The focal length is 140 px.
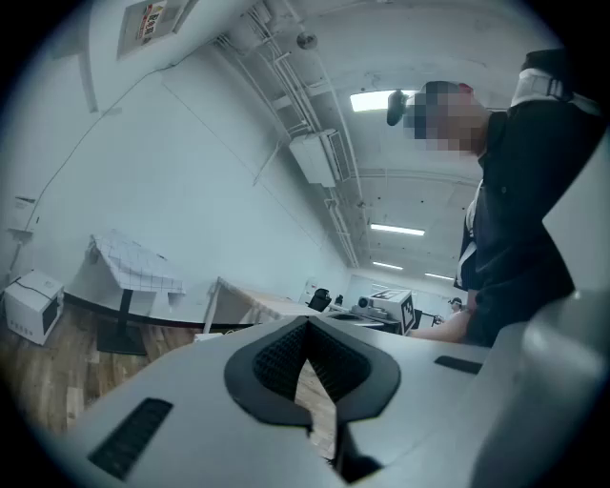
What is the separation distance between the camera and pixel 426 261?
466.9 cm

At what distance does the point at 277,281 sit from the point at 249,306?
0.671m

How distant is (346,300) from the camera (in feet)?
18.602

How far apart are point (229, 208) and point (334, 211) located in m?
2.123

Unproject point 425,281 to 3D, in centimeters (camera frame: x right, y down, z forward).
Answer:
(475.1, 144.7, 458.7)

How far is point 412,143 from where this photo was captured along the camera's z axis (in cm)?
160.1

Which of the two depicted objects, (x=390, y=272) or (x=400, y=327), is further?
(x=390, y=272)

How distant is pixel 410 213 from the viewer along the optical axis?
310.5cm

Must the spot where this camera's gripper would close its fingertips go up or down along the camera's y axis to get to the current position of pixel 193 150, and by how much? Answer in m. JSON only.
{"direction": "up", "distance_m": 1.006}

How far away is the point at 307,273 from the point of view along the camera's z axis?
11.190 feet

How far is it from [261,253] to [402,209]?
339.6 cm

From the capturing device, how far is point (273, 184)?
2.071 metres

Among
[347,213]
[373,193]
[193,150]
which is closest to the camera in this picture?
[193,150]

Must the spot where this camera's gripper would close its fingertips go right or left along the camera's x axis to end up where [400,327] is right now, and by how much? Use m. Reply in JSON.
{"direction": "right", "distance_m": 0.146}

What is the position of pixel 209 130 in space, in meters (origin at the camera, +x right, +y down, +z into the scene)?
(-1.022, -1.234, 1.124)

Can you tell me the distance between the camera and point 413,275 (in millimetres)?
4880

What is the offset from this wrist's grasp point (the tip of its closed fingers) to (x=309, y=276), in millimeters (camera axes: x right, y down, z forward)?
(106, 744, 3412)

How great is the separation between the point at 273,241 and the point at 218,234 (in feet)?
3.001

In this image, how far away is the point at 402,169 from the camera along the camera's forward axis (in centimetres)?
208.4

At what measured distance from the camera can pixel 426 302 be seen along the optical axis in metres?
4.370

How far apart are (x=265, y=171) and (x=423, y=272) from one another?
20.679 ft

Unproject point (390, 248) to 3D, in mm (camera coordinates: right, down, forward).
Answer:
(3371, 132, 5175)

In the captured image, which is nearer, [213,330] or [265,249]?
[213,330]

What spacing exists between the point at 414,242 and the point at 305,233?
12.694 feet

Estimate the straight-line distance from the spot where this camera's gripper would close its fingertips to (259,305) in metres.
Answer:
1.235

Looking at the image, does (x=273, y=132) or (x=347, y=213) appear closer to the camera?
(x=273, y=132)

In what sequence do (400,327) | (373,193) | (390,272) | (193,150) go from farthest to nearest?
(390,272) > (373,193) > (193,150) > (400,327)
